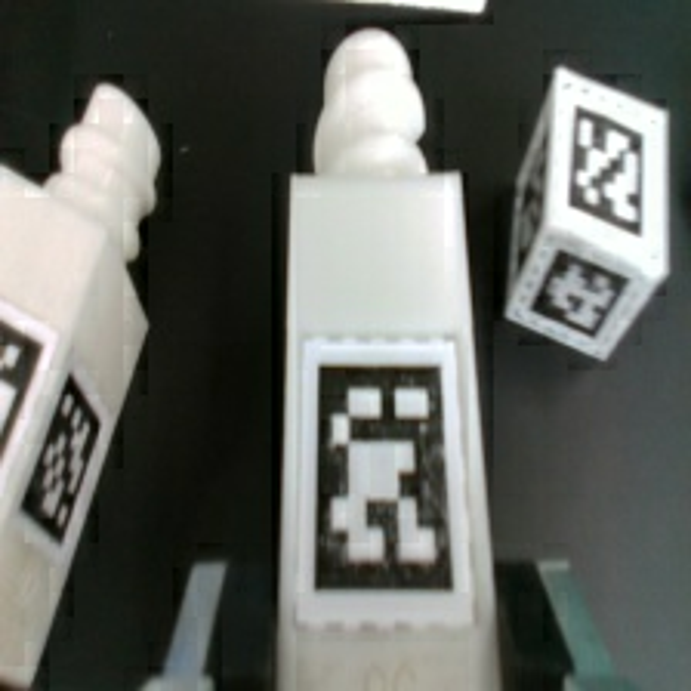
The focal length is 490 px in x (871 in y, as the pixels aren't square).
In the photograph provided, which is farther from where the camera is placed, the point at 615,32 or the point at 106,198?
the point at 615,32

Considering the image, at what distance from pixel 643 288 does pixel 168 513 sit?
13.0 cm

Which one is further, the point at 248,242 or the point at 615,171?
the point at 248,242

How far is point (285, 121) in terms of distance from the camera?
0.167m

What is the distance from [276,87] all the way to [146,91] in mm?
44

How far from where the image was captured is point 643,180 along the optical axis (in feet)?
0.424

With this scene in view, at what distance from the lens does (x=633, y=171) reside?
0.130m

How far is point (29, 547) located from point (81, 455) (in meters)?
0.018

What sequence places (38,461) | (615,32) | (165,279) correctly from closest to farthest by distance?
(38,461)
(165,279)
(615,32)

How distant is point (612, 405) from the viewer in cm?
14.6

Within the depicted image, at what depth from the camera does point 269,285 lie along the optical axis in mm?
151

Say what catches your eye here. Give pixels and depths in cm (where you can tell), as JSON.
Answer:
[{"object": "post", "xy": [377, 371]}, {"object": "cube", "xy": [587, 211], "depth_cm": 12.7}]

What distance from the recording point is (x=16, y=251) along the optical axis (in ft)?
0.378

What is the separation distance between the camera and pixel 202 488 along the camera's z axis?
135 millimetres

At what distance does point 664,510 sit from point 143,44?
0.186 m

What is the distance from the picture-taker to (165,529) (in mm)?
132

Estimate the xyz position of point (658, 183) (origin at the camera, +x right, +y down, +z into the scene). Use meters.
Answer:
(0.081, -0.023, 0.129)

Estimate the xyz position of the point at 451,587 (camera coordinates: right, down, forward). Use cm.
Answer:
(1.5, 2.0, 7.1)
